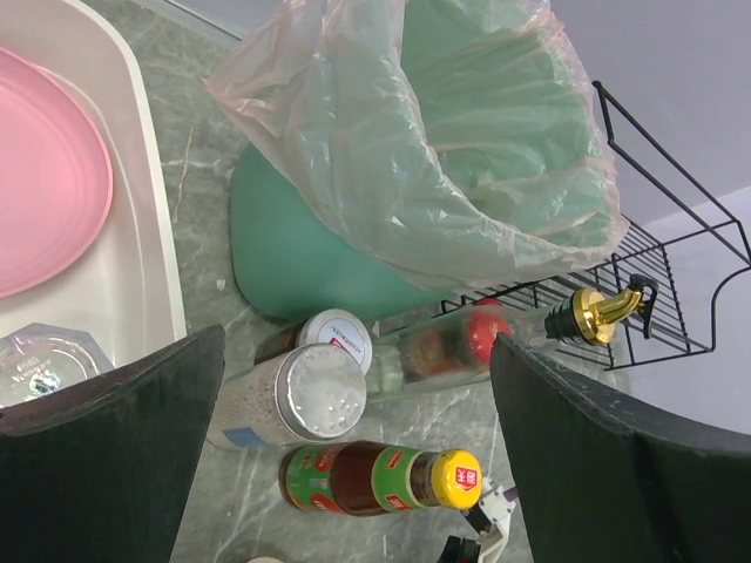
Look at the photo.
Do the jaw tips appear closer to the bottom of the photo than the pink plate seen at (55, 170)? Yes.
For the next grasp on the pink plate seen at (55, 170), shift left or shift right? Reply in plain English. Left, that's it.
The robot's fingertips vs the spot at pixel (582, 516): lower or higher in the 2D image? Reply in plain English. The robot's fingertips are higher in the 2D image.
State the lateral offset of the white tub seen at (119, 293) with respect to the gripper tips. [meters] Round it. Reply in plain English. My estimate is 0.19 m to the left.
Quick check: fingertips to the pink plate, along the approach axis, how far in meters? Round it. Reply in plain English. Close to 0.21 m.
